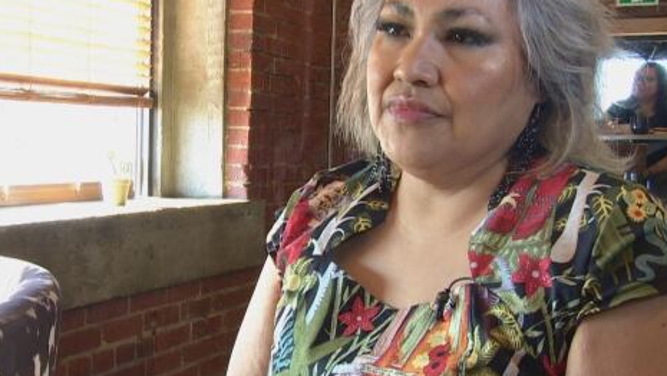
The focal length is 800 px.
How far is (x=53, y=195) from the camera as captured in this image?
278cm

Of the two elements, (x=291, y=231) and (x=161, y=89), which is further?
(x=161, y=89)

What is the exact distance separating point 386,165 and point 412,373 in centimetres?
47

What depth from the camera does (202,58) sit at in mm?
3133

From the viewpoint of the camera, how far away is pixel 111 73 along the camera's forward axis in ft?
9.63

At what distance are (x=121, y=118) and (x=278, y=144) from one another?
0.67m

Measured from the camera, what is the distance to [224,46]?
3094 millimetres

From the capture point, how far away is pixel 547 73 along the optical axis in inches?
51.3

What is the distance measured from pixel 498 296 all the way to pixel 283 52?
2360 mm

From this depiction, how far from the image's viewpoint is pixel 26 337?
42.4 inches

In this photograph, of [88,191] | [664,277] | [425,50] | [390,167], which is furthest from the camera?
[88,191]

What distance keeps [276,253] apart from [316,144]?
2248 millimetres

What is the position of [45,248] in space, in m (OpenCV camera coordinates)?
(-0.81, 0.17, 2.23)

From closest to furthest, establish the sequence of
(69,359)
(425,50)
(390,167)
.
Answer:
(425,50) → (390,167) → (69,359)

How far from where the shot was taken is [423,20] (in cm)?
128

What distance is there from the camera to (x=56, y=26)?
2671 mm

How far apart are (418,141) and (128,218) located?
4.96 feet

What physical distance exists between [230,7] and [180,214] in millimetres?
872

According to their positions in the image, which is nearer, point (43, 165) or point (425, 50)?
point (425, 50)

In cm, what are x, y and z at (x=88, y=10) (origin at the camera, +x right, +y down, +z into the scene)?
(-88, -64, 281)

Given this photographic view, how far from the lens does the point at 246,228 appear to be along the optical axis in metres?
3.13

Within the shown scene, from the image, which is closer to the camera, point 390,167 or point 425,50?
point 425,50

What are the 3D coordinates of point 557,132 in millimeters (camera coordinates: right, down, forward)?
(372, -93, 1348)
